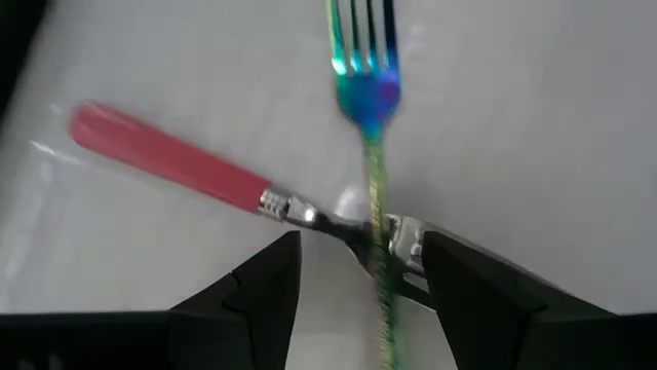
<question>To avoid crossing, the arm entering from the image's left edge should take which object, the blue-green fork near x=368, y=113 or the red-handled fork near x=169, y=165?</question>
<answer>the red-handled fork</answer>
<question>Suppose the red-handled fork near x=169, y=165 stays put and the blue-green fork near x=368, y=113 gets nudged toward it. Seen from the camera, does the blue-green fork near x=368, y=113 slide right or left?</question>
<answer>left</answer>
